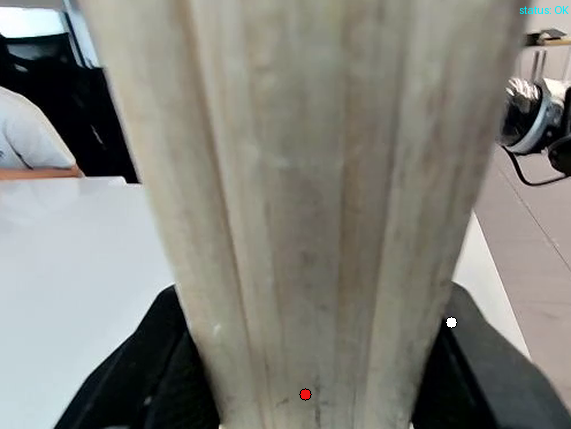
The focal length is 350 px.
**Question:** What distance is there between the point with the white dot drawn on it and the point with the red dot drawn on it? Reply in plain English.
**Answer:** Roughly 3.0 cm.

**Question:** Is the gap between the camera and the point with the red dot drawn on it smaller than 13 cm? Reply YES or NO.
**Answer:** YES

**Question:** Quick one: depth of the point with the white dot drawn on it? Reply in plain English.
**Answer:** 5.9 cm, roughly.

